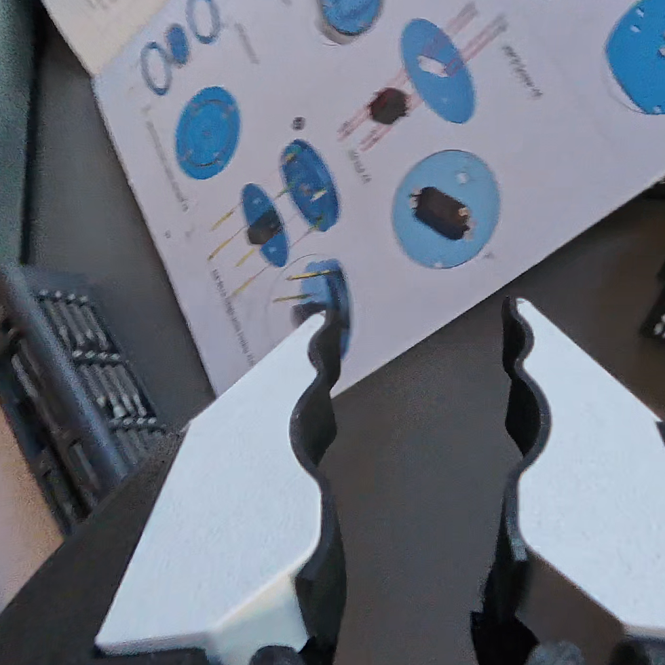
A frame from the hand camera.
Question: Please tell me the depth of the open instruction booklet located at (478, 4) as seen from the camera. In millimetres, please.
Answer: The camera sees the open instruction booklet located at (478, 4) at a depth of 181 mm.

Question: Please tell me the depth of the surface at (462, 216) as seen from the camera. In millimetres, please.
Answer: The camera sees the surface at (462, 216) at a depth of 181 mm.

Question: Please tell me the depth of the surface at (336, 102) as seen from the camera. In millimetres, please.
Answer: The camera sees the surface at (336, 102) at a depth of 214 mm.

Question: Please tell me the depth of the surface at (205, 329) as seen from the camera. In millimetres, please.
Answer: The camera sees the surface at (205, 329) at a depth of 244 mm.

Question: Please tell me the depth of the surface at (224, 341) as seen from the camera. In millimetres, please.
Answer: The camera sees the surface at (224, 341) at a depth of 238 mm.

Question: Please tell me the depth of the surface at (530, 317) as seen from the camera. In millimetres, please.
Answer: The camera sees the surface at (530, 317) at a depth of 118 mm.

